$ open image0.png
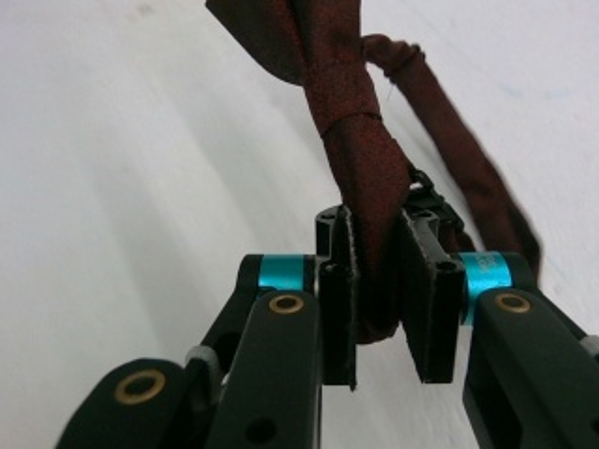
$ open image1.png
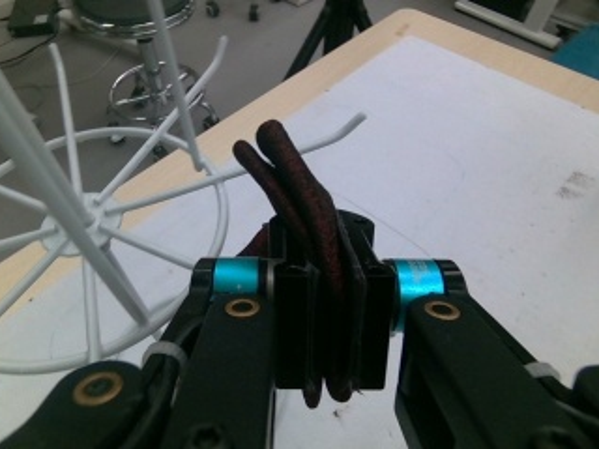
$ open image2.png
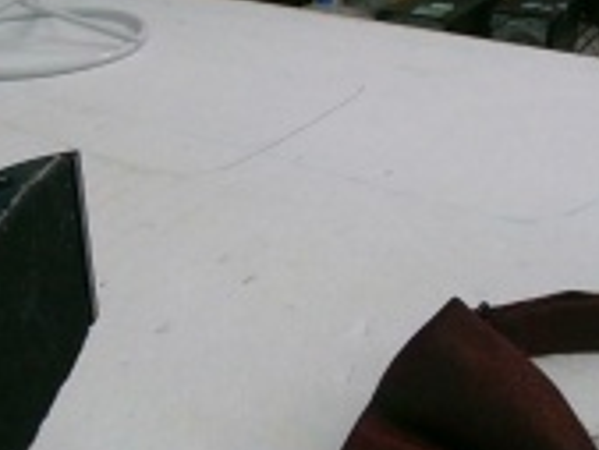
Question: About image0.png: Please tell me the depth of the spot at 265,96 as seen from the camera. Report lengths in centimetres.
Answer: 22.1 centimetres

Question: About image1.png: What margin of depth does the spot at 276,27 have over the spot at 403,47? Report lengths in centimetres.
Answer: 125.9 centimetres

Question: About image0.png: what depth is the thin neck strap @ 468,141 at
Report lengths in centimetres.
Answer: 19.6 centimetres

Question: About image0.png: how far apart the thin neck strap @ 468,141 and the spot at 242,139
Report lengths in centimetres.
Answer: 11.4 centimetres

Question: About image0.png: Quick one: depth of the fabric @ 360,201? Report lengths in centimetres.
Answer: 9.2 centimetres

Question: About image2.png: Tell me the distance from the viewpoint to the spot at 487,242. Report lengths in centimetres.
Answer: 25.5 centimetres

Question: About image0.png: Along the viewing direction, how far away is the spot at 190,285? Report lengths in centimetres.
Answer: 17.8 centimetres

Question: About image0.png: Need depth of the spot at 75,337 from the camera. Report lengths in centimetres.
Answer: 17.3 centimetres

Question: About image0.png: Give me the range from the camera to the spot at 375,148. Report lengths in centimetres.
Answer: 8.9 centimetres

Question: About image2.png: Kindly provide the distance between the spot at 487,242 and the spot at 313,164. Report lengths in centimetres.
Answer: 8.4 centimetres

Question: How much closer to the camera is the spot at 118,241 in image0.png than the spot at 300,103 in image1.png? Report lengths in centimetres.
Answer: 34.4 centimetres

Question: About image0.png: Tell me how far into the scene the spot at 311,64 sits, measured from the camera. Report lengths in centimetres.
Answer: 8.5 centimetres

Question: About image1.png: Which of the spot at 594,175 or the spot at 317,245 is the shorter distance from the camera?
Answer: the spot at 317,245

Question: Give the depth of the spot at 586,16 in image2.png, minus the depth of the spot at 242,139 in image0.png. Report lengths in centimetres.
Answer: 248.4 centimetres

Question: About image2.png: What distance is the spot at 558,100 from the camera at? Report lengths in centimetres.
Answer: 36.7 centimetres

